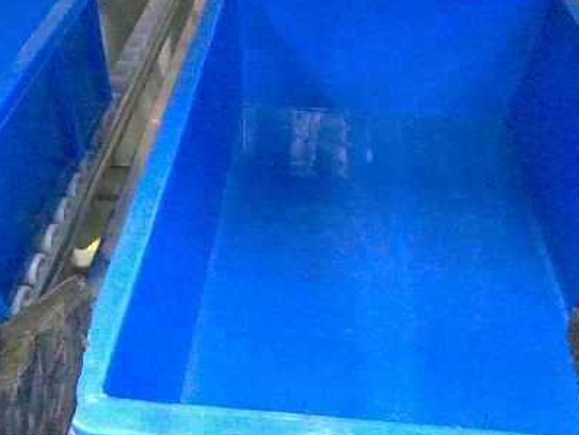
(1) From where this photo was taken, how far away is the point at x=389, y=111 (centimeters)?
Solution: 70.5
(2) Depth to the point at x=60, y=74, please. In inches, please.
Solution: 20.5
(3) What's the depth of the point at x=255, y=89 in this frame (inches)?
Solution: 27.6
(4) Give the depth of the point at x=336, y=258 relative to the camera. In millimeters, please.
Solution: 547
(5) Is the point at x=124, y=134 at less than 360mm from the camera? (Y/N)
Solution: N
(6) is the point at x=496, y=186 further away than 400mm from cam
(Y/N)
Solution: Y
